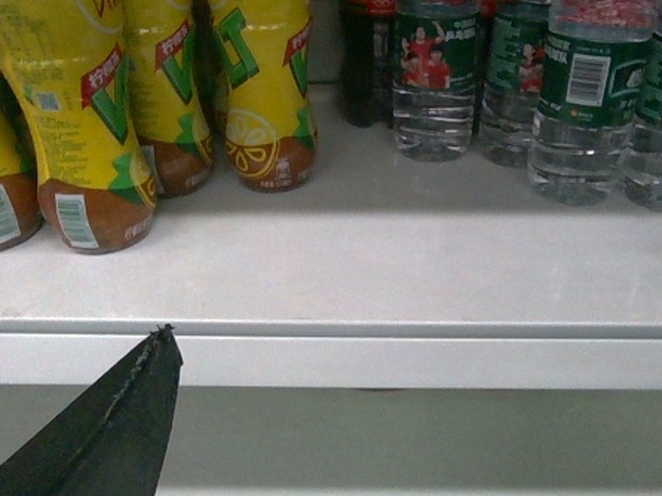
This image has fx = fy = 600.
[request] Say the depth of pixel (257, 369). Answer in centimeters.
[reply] 32.7
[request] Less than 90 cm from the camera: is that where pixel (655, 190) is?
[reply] Yes
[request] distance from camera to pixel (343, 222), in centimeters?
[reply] 40.7
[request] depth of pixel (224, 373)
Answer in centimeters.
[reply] 32.9
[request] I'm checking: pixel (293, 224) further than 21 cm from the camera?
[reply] Yes
